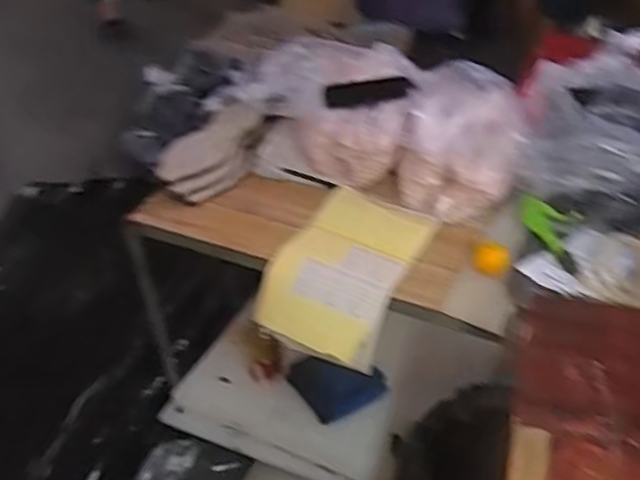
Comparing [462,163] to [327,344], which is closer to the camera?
[327,344]

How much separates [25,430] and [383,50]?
3.747ft

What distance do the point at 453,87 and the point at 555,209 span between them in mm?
346

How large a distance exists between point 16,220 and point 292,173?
819 mm

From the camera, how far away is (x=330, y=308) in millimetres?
1087

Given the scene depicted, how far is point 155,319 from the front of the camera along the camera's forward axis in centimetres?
150.2

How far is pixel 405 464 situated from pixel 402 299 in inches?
14.48

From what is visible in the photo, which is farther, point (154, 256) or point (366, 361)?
point (154, 256)

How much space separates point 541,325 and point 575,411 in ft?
0.317

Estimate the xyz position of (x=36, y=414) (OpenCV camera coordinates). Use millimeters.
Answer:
(-635, 392, 1615)

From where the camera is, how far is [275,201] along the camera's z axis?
1339 millimetres

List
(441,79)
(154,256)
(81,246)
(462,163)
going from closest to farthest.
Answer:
(462,163) < (441,79) < (154,256) < (81,246)

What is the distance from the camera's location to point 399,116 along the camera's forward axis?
1.300 m

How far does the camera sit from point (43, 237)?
5.867 feet

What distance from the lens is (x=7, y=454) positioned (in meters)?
1.588

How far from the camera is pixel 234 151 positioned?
1.390 metres

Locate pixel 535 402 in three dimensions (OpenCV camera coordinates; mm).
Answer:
(230, 172, 737)

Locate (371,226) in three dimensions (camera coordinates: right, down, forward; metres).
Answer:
(0.091, -0.023, 1.250)

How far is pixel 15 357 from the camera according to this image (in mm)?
1578

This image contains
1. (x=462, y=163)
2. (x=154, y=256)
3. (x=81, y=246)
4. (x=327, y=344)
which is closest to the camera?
(x=327, y=344)

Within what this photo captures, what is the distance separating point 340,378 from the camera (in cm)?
144.2

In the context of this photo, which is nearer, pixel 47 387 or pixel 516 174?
pixel 516 174

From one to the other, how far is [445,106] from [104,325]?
0.945 m
